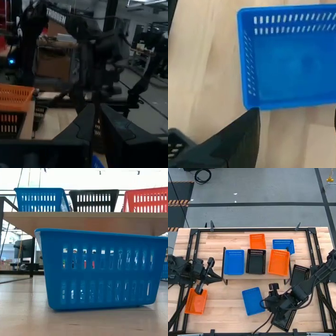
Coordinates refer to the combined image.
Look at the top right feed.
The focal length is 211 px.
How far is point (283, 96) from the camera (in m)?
0.274
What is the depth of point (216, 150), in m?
0.062
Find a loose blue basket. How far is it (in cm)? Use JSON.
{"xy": [306, 56], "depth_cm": 28.8}
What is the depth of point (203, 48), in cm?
27.7
